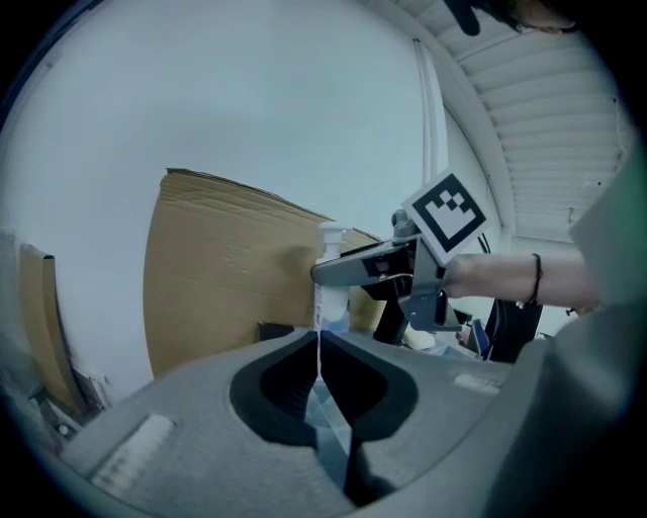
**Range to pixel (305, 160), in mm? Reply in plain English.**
The estimated depth of pixel (305, 160) from the camera is 263 millimetres.

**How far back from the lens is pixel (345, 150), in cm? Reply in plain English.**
Pixel (345, 150) is at a depth of 29.3 centimetres.

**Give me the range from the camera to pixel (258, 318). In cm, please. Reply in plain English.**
The camera is separated from pixel (258, 318) by 23.6 centimetres.

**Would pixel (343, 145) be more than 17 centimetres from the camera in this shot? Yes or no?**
yes

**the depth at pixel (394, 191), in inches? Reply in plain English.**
In this image, the depth of pixel (394, 191) is roughly 14.2 inches.

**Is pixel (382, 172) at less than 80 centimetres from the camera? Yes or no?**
yes

